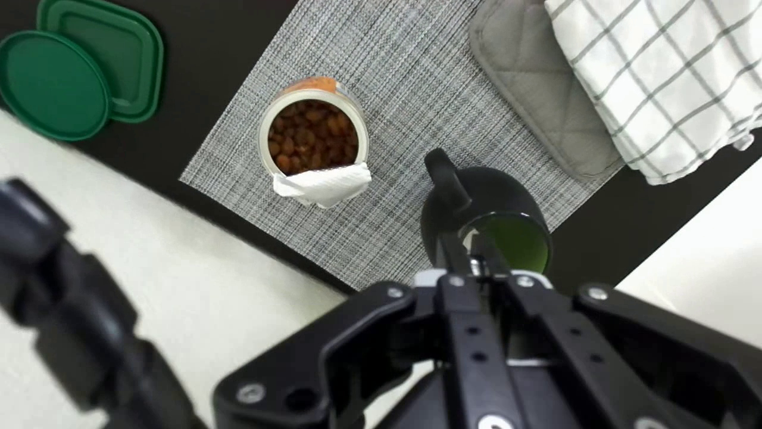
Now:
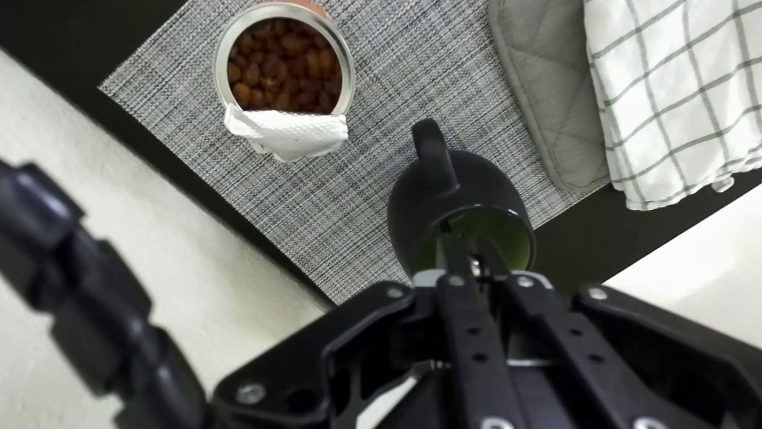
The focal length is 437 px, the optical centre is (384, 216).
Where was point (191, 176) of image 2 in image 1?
[258, 233]
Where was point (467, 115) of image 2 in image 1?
[474, 135]
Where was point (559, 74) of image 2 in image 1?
[548, 82]
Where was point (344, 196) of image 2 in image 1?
[385, 224]
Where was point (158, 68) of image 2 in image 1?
[218, 155]
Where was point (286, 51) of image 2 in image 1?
[310, 121]
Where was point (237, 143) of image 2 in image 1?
[288, 199]
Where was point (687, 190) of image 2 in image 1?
[701, 157]
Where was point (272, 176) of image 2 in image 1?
[322, 220]
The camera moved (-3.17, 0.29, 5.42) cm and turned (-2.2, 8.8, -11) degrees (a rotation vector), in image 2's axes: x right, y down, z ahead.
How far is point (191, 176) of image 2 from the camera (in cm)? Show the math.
Same point in image 1: (258, 233)
Lens distortion: small
Corrected for the turn = (258, 233) rotated by (2.2, -8.8, 11) degrees = (182, 184)
Shift in x = 182 − 191 = -9 px, too small to triangulate
Depth ≈ 36.3 cm
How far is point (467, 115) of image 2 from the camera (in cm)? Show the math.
Same point in image 1: (474, 135)
Lens distortion: small
Corrected for the turn = (474, 135) rotated by (2.2, -8.8, 11) degrees = (422, 132)
Shift in x = 422 − 467 = -45 px
Pixels from centre = 422 − 384 = 38 px
Depth = (focal length × move right − pixels from centre × move ahead) / shift = (437 × (-3.17) − 38 × 5.42) / (-45) = (-1385.29 − 205.96) / (-45) = -1591.25 / (-45) = 35.4 cm
